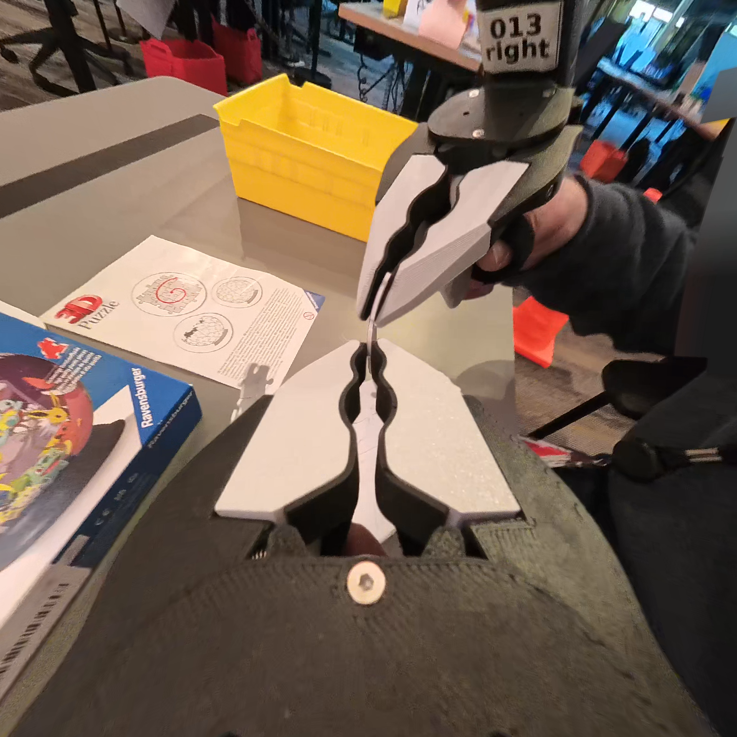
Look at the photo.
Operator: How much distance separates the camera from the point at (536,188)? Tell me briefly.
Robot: It's about 137 millimeters away.
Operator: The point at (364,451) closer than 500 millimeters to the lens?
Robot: Yes.
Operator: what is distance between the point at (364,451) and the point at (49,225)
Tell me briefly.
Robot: That's roughly 404 millimeters.
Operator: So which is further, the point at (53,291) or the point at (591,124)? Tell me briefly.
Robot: The point at (591,124), it's more distant.
